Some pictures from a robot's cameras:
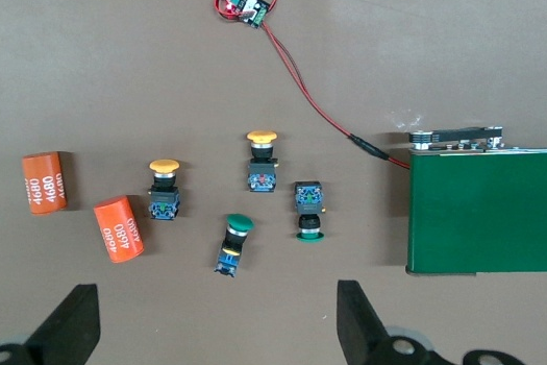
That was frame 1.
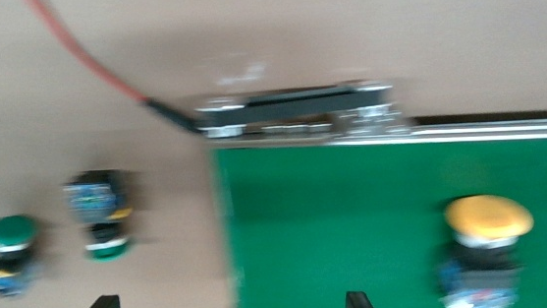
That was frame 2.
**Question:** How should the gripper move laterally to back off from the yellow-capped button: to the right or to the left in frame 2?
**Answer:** Left

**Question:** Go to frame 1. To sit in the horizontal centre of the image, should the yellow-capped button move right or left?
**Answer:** Right

